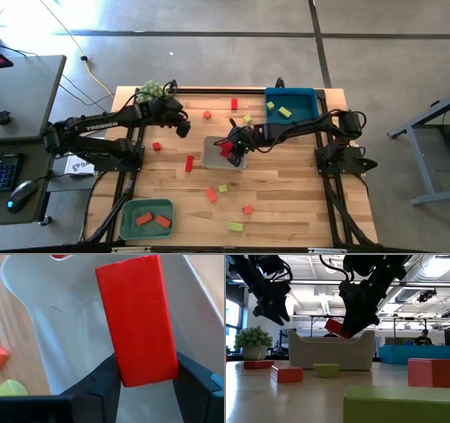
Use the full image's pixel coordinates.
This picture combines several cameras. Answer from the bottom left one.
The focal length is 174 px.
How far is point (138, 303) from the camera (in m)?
0.08
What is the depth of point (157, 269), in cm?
7.5
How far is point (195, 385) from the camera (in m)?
0.07
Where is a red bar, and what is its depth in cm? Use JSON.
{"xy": [136, 319], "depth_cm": 7.9}
